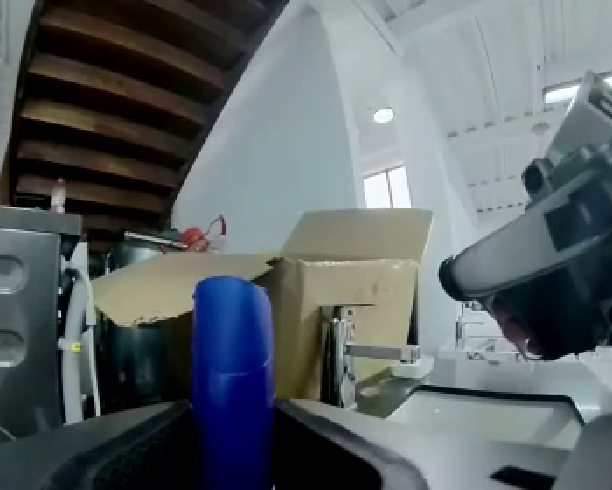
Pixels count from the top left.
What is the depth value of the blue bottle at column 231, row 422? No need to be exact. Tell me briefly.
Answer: 0.07 m or so.
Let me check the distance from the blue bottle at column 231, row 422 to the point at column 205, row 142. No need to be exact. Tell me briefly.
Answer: I'd say 2.17 m.
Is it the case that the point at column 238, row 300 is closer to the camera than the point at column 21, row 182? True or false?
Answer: true
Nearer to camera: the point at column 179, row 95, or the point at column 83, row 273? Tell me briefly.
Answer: The point at column 83, row 273 is closer.
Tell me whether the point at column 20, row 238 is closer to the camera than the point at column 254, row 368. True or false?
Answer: false
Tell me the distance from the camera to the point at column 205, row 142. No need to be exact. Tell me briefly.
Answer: About 1.92 m.
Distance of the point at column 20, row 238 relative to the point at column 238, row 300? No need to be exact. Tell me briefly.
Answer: I get 0.34 m.
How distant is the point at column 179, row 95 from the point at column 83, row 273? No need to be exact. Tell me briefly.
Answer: My estimate is 1.69 m.
